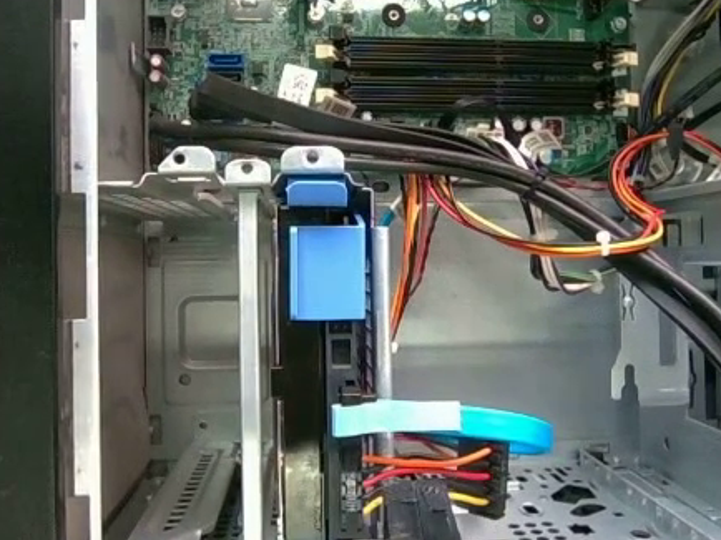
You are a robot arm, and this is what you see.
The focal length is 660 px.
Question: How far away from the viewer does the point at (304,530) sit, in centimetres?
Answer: 18.6

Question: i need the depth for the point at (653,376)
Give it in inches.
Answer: 11.6

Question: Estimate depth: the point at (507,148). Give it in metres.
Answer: 0.292

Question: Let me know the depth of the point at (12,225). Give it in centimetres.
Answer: 16.0

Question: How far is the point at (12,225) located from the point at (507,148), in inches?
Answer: 8.1

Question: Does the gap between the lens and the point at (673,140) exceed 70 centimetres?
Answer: Nope

